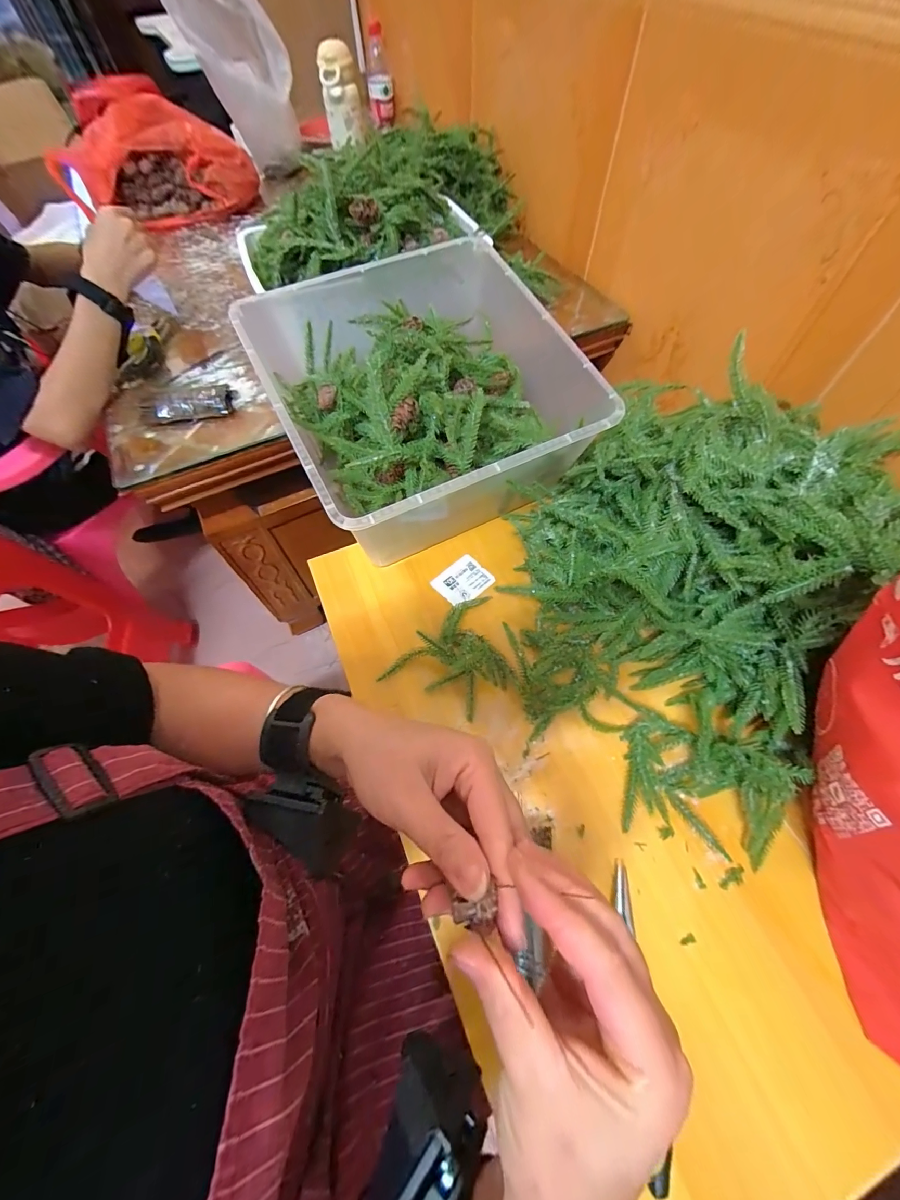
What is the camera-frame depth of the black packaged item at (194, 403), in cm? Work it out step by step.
Opposite edges: (142, 412), (234, 400)
Real span across the line of sight ≈ 12.4 cm
Apparent span = √((234 - 142)² + (412 - 400)²) = 93 px
Focal length ≈ 410 px
Depth = focal length · real span / apparent span = 410 · 12.4 / 93 = 54.7 cm
